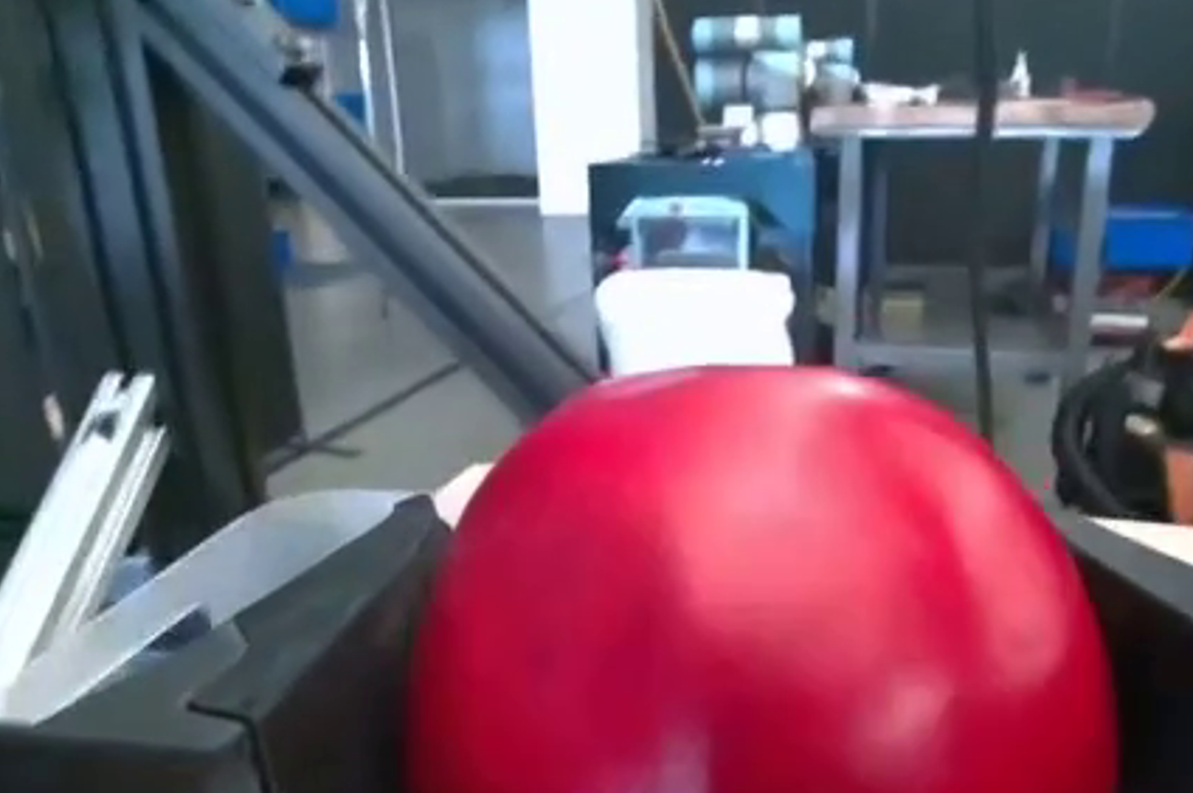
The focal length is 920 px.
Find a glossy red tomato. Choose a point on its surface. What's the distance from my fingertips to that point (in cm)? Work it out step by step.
Where the fingertips would meet: at (756, 551), depth ≈ 10.9 cm
Glossy red tomato: at (763, 681), depth ≈ 7.2 cm
Ahead = object depth − fingertip depth = 7.2 − 10.9 = -3.7 cm
Right of the fingertips ≈ -0.3 cm
Down from the fingertips ≈ 0.4 cm
Distance = √(ahead² + right² + down²) = √((-3.7)² + (-0.3)² + 0.4²) = 3.7 cm
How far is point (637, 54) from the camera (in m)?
4.208
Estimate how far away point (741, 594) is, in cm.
7.4
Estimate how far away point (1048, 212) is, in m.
2.766
